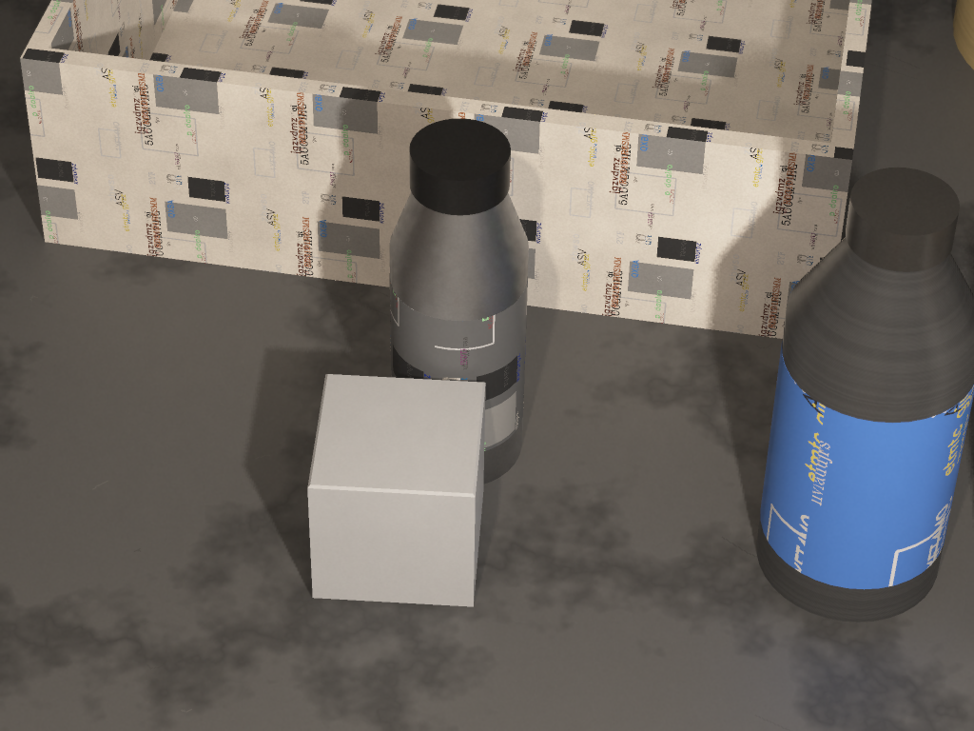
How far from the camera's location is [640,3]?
1008 millimetres

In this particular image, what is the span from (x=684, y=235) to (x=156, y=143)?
0.182 m

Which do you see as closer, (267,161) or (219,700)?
(219,700)

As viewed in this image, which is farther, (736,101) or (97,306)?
(736,101)

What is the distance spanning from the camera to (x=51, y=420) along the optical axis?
0.832 meters

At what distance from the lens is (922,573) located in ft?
2.518

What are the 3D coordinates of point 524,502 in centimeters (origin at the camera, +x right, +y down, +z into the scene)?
(1.2, 4.4, 80.7)

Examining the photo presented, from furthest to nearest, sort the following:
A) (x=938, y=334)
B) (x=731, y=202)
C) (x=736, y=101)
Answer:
(x=736, y=101)
(x=731, y=202)
(x=938, y=334)

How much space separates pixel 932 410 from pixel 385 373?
0.691 ft

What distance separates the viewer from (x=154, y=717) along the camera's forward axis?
740 mm

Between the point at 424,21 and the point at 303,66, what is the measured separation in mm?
55

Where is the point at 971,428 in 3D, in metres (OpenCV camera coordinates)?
(0.160, 0.021, 0.835)

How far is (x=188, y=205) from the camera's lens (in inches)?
34.43

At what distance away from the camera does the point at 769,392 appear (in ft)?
2.778

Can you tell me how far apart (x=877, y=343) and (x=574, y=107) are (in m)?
0.281

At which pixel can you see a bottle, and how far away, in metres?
(870, 407), 0.712 metres

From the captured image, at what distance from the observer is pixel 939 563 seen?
78.1 centimetres

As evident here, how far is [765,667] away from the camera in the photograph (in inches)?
29.84
